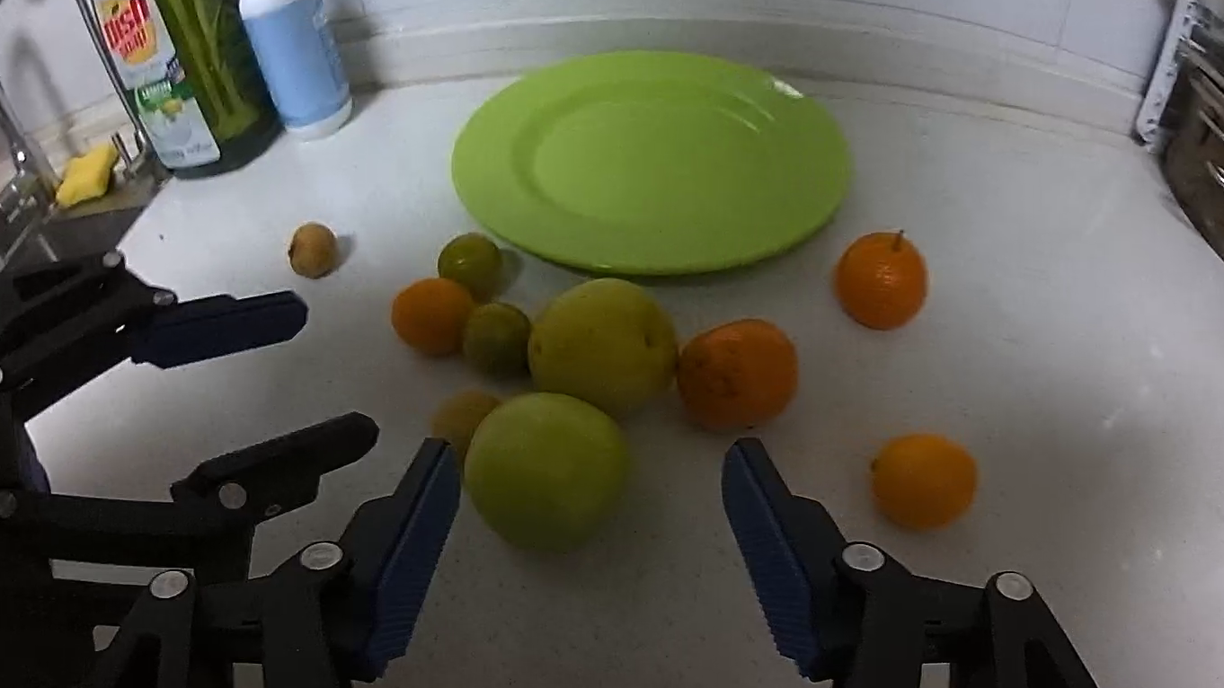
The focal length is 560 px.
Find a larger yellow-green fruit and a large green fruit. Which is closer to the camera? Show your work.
Larger yellow-green fruit: pixel (604, 347), depth ≈ 17.5 cm
Large green fruit: pixel (548, 470), depth ≈ 14.5 cm
Compare the depths: 14.5 < 17.5
Closer: large green fruit
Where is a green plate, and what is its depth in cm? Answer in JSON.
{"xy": [818, 212], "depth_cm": 24.4}
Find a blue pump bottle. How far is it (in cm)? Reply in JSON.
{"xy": [292, 41], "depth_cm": 31.3}
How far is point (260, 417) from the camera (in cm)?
21.3
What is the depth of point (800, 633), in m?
0.068
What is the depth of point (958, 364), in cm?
20.4
